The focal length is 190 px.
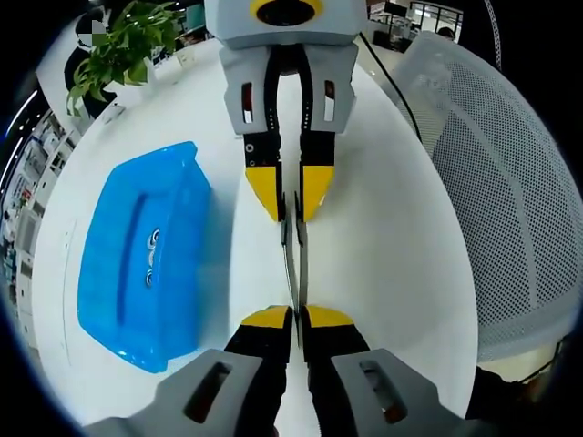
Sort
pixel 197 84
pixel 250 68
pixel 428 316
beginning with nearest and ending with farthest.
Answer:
pixel 250 68 < pixel 428 316 < pixel 197 84

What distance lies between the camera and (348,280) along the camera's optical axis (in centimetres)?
13.0

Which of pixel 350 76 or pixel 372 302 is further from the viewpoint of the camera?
pixel 372 302

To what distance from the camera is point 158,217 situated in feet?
0.522

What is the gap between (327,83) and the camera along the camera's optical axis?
95mm

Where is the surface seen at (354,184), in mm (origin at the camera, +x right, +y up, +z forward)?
(54, 32, 167)

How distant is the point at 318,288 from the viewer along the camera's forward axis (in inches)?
5.08

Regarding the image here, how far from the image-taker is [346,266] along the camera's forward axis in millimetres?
135

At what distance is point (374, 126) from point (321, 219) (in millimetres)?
151

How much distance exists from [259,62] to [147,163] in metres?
0.135

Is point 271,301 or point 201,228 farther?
point 201,228

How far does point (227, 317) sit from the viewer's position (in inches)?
4.76

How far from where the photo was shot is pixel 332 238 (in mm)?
145

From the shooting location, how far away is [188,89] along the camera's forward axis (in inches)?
12.23

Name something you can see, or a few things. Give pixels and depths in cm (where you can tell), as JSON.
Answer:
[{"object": "mesh office chair", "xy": [492, 182]}, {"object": "container", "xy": [109, 272]}, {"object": "tweezers", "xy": [289, 259], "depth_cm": 14.0}]

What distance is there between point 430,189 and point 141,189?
0.313 m

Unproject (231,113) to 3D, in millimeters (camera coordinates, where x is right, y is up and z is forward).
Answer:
(-40, 66, 103)
